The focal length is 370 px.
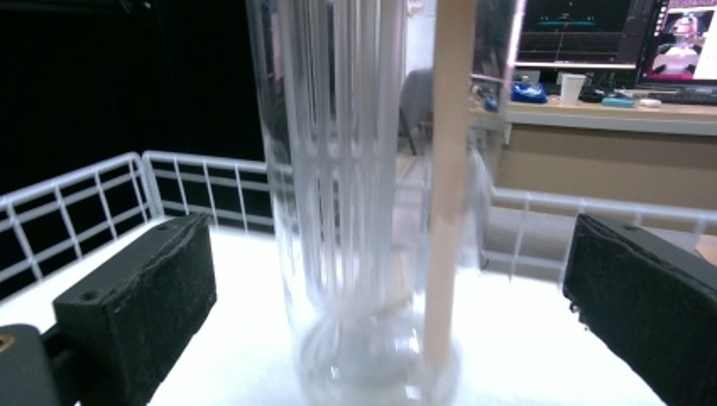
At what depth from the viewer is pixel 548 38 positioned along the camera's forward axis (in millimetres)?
1783

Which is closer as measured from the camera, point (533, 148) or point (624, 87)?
point (533, 148)

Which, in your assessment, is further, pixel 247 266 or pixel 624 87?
pixel 624 87

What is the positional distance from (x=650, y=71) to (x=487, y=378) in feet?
6.76

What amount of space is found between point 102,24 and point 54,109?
27.7cm

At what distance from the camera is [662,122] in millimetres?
1240

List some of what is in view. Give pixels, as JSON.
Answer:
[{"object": "cup", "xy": [355, 170]}, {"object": "pale vertical strip", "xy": [448, 170]}]

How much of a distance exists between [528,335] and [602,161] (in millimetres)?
1464

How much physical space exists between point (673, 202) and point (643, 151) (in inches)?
8.49

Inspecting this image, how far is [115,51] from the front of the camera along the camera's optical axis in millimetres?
1049

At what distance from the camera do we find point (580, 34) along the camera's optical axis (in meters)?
1.72

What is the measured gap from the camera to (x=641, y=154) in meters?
1.30

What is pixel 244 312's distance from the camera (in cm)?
19.9

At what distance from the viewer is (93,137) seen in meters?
1.01

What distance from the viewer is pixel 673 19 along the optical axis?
1542 mm

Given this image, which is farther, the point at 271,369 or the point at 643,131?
the point at 643,131

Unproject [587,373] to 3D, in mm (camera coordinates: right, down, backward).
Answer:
(101, 75, -161)

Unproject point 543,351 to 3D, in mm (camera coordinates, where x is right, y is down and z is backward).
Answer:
(88, 70, -172)
